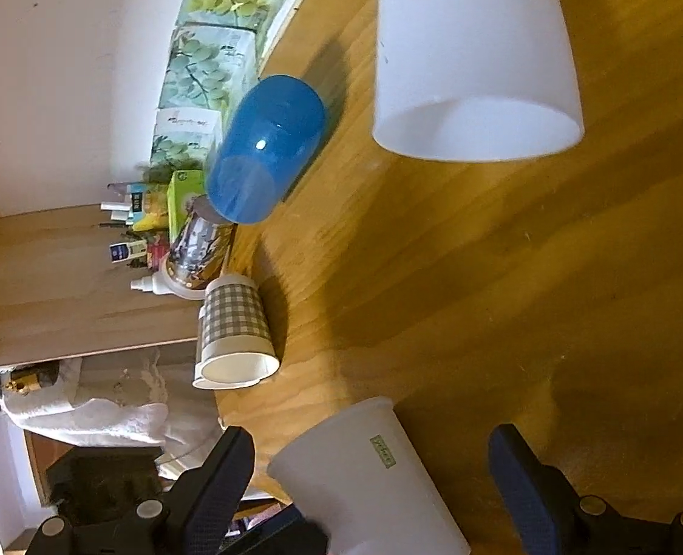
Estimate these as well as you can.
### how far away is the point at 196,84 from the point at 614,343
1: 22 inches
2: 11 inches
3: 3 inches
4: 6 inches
1

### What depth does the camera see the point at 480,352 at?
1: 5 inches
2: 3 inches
1

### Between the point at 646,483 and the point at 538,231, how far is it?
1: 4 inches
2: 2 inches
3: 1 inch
1

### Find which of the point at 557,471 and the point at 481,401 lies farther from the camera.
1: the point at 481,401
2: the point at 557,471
1

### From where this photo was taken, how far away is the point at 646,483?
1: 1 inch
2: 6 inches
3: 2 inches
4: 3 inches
4

